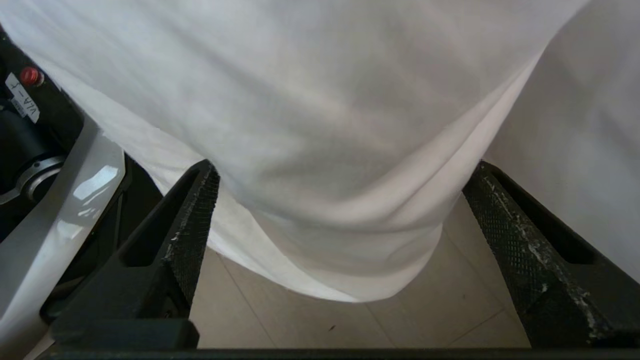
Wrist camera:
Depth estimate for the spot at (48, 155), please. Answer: about 50.1 cm
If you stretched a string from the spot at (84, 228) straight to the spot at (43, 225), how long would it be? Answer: about 5.3 cm
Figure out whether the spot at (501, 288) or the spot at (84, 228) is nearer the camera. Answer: the spot at (84, 228)
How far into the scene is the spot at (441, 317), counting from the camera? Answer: about 59.2 cm
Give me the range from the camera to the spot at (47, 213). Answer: about 45.7 cm
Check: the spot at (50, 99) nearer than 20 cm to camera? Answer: no
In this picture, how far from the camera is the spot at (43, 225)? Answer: about 45.7 cm
